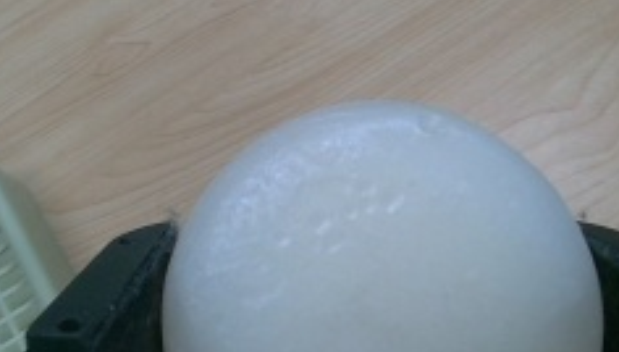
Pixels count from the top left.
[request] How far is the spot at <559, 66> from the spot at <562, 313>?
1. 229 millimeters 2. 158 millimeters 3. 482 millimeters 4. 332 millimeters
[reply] 1.
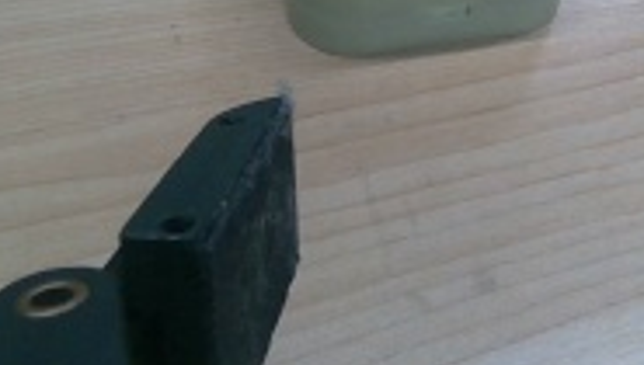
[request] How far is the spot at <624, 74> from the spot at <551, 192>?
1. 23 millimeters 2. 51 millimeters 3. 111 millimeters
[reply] 2.
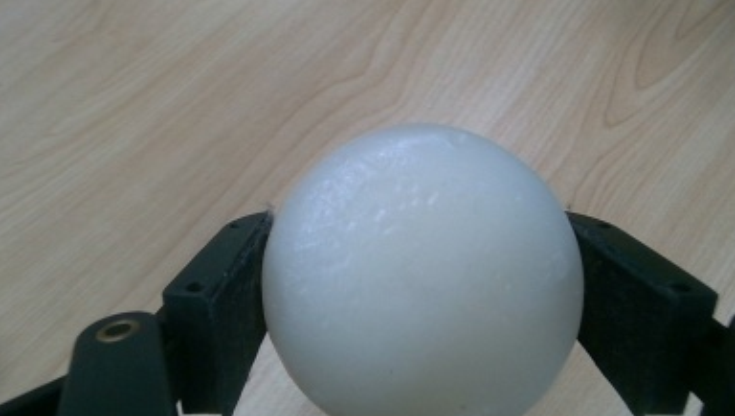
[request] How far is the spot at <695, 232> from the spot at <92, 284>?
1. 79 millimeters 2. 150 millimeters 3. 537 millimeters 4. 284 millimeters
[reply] 4.
